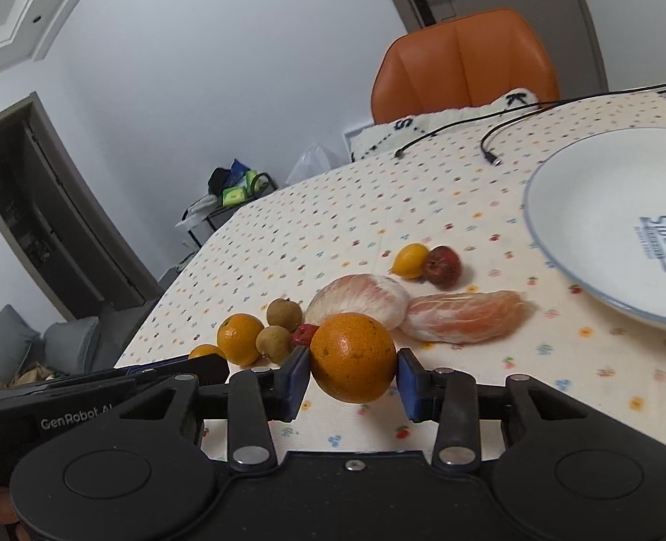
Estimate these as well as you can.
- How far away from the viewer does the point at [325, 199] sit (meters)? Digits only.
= 0.453
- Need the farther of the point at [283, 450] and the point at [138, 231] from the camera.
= point at [138, 231]
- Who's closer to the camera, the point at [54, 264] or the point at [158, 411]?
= point at [158, 411]
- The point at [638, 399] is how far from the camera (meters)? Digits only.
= 0.102
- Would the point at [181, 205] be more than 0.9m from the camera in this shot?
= yes
